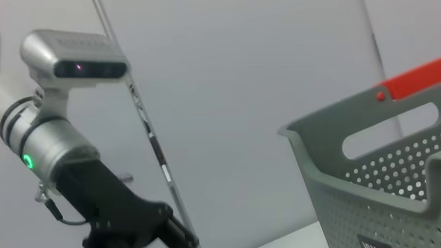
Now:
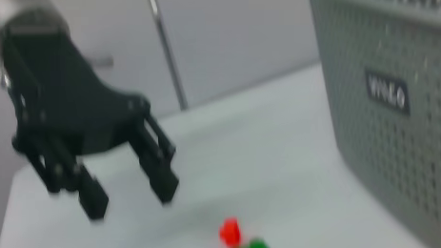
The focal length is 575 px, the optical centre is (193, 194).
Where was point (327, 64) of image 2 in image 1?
[326, 230]
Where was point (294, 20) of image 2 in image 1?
[291, 182]
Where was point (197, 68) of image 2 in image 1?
[211, 230]
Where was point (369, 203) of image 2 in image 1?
out of view
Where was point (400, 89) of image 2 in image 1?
out of view
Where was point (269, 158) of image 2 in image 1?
out of view
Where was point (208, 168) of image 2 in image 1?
out of view
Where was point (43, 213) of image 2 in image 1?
out of view
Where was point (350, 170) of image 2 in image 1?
out of view
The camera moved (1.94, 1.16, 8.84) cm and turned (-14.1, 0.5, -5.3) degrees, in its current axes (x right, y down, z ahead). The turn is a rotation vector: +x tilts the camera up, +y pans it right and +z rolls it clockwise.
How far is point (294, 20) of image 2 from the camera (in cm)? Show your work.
Same point in image 1: (291, 182)
Lens distortion: small
Without the rotation = (291, 182) rotated by (14.1, -0.5, 5.3) degrees = (297, 46)
Disparity in y = 46 − 20 = 26 px
Pixels from centre = 46 − 194 = -148 px
Depth = (focal length × move down − pixels from centre × move ahead) / disparity = (575 × 1.16 − (-148) × 8.84) / 26 = (667 − (-1308.32)) / 26 = 1975.32 / 26 = 76.0 cm
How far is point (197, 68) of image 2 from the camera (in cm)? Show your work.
Same point in image 1: (211, 230)
Lens distortion: small
Without the rotation = (211, 230) rotated by (14.1, -0.5, 5.3) degrees = (209, 89)
Disparity in y = 89 − 68 = 21 px
Pixels from centre = 89 − 194 = -105 px
Depth = (focal length × move down − pixels from centre × move ahead) / disparity = (575 × 1.16 − (-105) × 8.84) / 21 = (667 − (-928.2)) / 21 = 1595.2 / 21 = 76.0 cm
